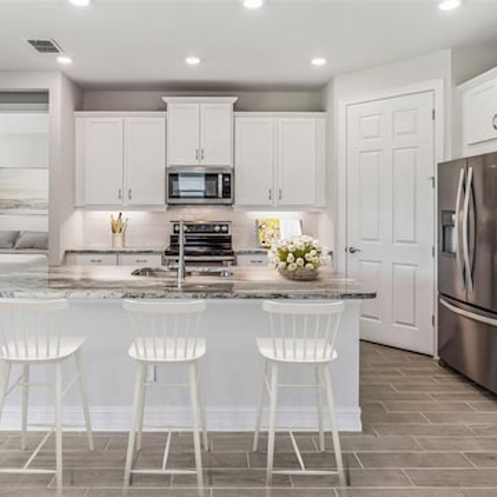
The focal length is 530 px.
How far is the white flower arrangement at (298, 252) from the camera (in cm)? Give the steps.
Endpoints: (268, 253), (327, 252)
Real size ≈ 35.6 cm
Size in pixels = √((327 - 268)² + (253 - 252)²) = 59 px
Depth = focal length · real size / size in pixels = 530 · 35.6 / 59 = 319.8 cm
